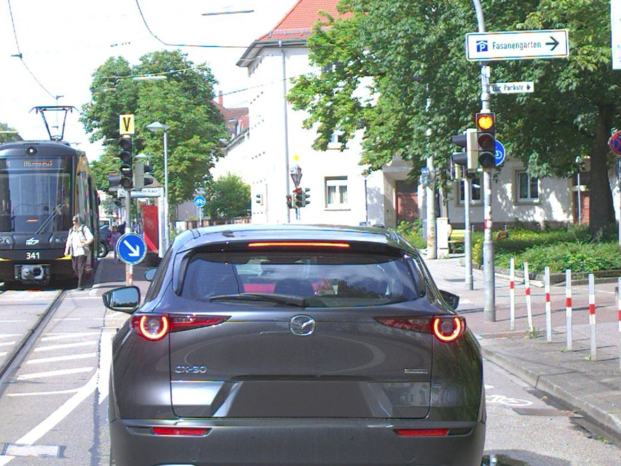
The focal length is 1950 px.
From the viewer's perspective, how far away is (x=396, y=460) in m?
8.73

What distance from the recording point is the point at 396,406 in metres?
8.74

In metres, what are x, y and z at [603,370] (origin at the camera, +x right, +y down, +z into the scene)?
(2.85, 1.33, 19.11)

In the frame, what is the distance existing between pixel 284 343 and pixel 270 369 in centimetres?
14

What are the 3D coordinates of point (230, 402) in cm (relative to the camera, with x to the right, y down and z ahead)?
(-36, 75, 873)

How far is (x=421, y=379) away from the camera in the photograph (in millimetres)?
8806

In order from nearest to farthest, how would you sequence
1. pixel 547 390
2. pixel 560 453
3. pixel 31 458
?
pixel 31 458
pixel 560 453
pixel 547 390

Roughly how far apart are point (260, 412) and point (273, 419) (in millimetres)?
375

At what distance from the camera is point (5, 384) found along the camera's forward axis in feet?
60.6

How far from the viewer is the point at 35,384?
1843cm

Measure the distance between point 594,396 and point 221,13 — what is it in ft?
155

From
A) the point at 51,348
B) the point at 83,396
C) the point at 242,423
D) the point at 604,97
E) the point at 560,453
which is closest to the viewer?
the point at 242,423

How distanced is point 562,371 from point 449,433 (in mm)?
11050

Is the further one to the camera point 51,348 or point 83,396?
point 51,348

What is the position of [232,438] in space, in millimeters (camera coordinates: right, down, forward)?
(-346, 913, 8714)

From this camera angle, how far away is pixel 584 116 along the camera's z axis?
50673mm

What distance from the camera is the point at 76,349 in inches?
926

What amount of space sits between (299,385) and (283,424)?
19 cm

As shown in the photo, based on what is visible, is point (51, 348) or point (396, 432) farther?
point (51, 348)

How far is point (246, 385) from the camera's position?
878 centimetres

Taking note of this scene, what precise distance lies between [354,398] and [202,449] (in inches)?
28.6

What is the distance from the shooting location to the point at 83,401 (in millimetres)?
16711
